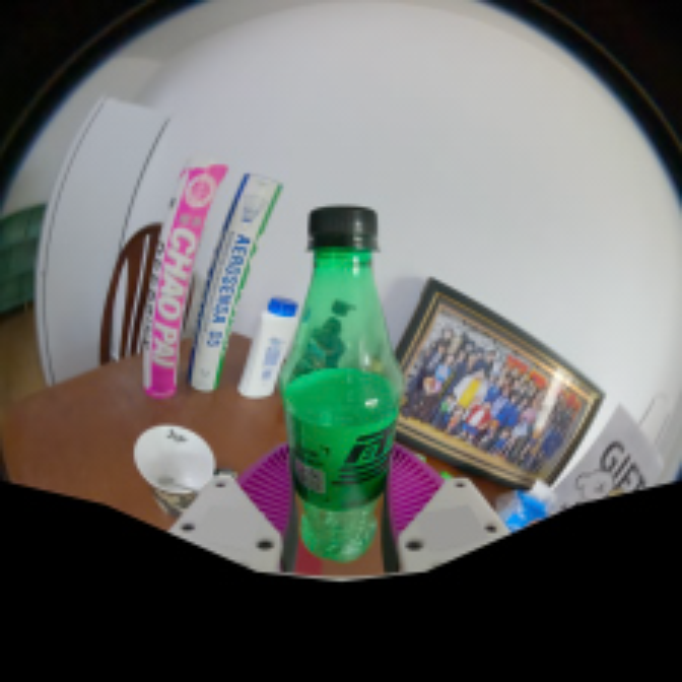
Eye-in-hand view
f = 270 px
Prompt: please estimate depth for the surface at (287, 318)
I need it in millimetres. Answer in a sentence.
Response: From where the picture was taken, the surface at (287, 318) is about 470 mm away.

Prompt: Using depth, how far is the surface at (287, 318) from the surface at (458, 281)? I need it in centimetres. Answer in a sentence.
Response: The distance separating the surface at (287, 318) and the surface at (458, 281) is roughly 38.5 cm.

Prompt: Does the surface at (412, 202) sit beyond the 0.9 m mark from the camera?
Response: Nope

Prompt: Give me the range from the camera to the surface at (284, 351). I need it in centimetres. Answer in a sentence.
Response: The distance from the camera to the surface at (284, 351) is 50.8 cm.

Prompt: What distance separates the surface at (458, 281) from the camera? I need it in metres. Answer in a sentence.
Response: The depth of the surface at (458, 281) is 0.559 m.

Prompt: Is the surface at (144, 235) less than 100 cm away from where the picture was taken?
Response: Yep

